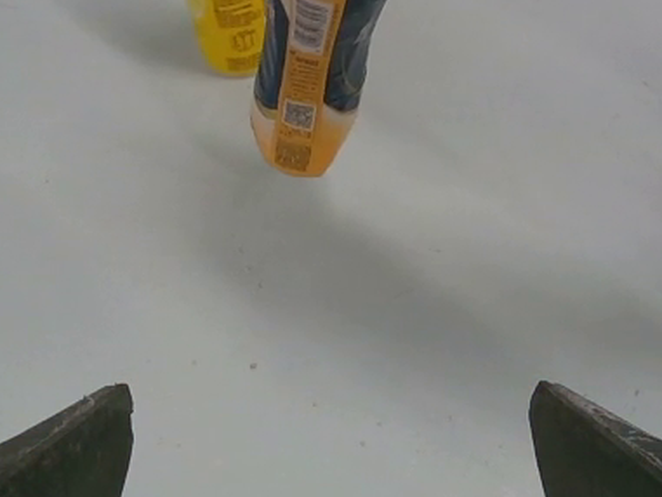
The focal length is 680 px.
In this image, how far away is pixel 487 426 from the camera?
39.4 centimetres

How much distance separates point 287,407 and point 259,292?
0.082 meters

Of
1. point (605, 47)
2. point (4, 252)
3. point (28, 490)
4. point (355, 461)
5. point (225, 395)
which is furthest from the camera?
point (605, 47)

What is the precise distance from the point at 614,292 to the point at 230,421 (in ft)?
0.845

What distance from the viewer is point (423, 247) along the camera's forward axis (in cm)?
46.0

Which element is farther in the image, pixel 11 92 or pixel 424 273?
pixel 11 92

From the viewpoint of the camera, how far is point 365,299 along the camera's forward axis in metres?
0.442

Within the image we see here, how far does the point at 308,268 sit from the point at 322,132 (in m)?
0.101

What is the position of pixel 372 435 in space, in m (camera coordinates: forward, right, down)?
(0.395, 0.025, 0.111)

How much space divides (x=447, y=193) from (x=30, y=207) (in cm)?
29.9

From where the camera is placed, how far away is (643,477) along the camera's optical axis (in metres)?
0.090

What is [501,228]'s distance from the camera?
0.464 m

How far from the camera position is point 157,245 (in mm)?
473

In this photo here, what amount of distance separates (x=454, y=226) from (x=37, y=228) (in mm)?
293

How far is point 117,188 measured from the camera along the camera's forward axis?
501mm

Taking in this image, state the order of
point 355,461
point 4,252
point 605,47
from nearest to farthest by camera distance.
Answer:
1. point 355,461
2. point 4,252
3. point 605,47

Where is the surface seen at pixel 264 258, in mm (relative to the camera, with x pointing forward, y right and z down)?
(463, -45, 7)

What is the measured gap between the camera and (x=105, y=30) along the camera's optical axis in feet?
1.925

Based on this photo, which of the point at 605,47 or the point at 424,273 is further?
the point at 605,47

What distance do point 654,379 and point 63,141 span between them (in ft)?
1.470

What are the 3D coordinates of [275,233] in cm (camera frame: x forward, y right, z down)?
(47.3, -3.8, -0.9)

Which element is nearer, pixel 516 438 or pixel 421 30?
pixel 516 438

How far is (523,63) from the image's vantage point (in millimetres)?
541
